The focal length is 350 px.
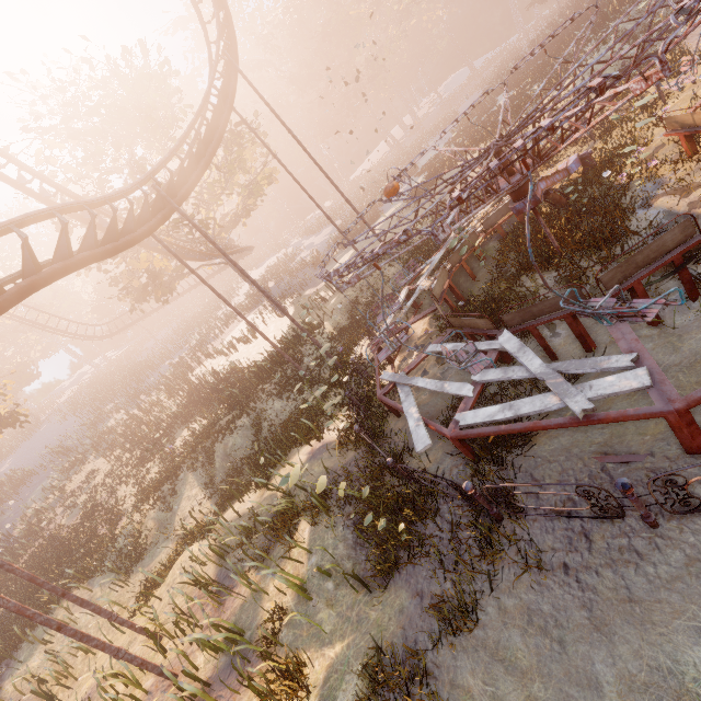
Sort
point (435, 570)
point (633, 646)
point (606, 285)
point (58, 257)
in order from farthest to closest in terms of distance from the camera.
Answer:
point (58, 257), point (606, 285), point (435, 570), point (633, 646)

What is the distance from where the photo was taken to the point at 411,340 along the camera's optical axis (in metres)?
13.2

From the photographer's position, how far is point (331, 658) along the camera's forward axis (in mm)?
5941

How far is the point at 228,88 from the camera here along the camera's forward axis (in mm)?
16016

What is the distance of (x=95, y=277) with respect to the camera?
75375 millimetres

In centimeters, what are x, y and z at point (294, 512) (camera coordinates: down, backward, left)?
(452, -981, 158)

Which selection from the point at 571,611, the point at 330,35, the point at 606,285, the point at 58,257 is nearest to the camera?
the point at 571,611

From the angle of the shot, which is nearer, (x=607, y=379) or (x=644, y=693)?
(x=644, y=693)

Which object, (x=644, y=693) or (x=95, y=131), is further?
(x=95, y=131)

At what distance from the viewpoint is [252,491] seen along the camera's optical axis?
1301cm

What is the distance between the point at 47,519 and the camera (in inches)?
924

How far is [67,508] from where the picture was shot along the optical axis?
23.0m

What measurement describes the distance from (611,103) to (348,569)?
889cm

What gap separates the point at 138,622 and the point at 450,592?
1092cm

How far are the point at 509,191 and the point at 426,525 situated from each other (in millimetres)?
7627

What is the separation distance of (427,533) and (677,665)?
3.45 metres

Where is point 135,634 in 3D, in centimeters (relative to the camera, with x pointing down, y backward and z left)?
(841, -1038, 637)

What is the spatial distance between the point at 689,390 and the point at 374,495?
5.94m

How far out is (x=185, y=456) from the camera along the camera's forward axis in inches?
739

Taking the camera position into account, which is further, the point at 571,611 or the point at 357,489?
the point at 357,489

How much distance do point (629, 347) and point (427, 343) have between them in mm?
6619

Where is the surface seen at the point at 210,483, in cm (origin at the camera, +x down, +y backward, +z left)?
(615, -1620, 646)

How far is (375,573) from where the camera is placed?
6.50 m
